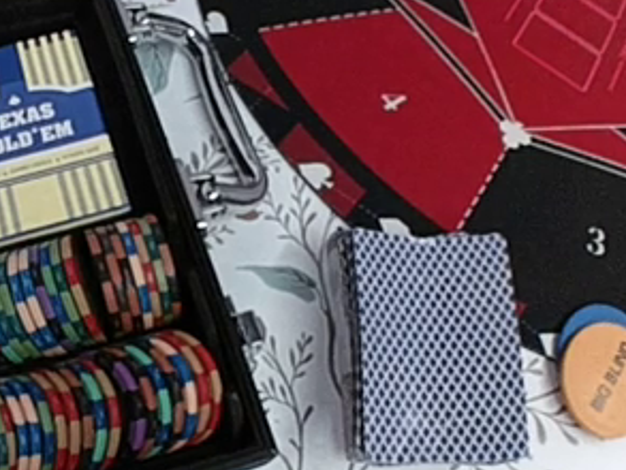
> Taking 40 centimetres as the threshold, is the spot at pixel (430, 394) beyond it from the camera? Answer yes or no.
No
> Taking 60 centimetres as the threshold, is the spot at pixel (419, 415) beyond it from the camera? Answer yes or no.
No
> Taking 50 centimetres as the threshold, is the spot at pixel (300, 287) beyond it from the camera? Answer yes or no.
No
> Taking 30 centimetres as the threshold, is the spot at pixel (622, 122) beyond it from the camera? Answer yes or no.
Yes
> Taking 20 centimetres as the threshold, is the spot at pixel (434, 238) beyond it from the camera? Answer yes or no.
Yes
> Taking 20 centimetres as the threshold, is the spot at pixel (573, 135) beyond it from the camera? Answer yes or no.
Yes
